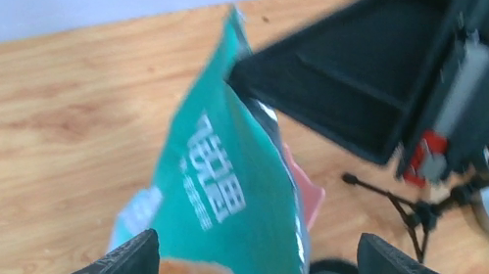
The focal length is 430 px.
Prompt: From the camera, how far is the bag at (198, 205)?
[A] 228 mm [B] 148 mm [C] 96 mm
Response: [A] 228 mm

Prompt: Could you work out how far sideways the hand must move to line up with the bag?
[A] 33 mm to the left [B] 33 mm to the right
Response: [A] 33 mm to the left

